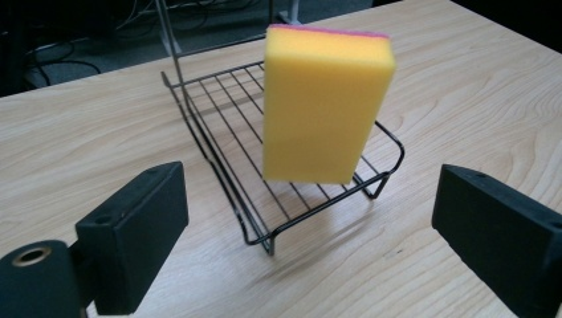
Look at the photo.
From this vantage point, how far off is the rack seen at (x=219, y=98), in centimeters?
34cm
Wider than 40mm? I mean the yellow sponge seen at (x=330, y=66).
yes
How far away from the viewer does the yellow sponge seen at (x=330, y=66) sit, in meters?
0.15m
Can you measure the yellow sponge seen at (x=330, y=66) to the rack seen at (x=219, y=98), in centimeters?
21cm
